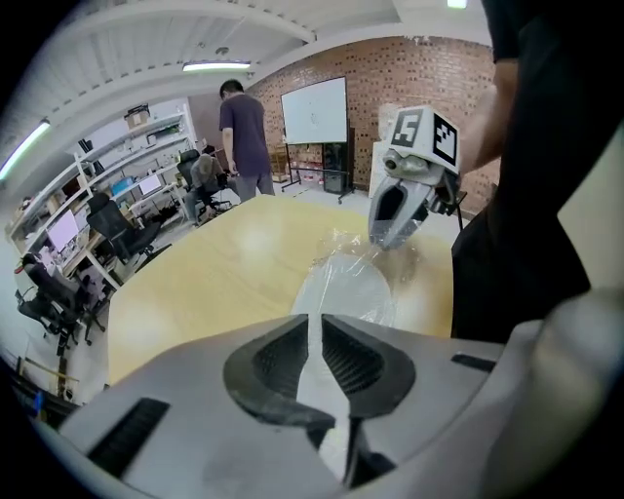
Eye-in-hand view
Along the viewing axis, the spot at pixel <274, 172> lies beyond the spot at pixel <189, 249> by 308.0 centimetres.
The distance from the camera to the spot at pixel <385, 224> comes out to 19.6 centimetres.
The depth of the spot at pixel <177, 207> minus the depth of the spot at pixel <242, 226> comes out to 177.1 centimetres.
From the lens, the spot at pixel <308, 223> is about 34.2 centimetres away.
The distance between the lens and the spot at pixel <309, 237> is 30.2 centimetres.
The Euclidean distance from the spot at pixel <242, 226> to the spot at pixel <385, 224> measures 33.3 centimetres.
The segment joining the spot at pixel <177, 207> and the spot at pixel <308, 223> has a length of 314.8 centimetres.
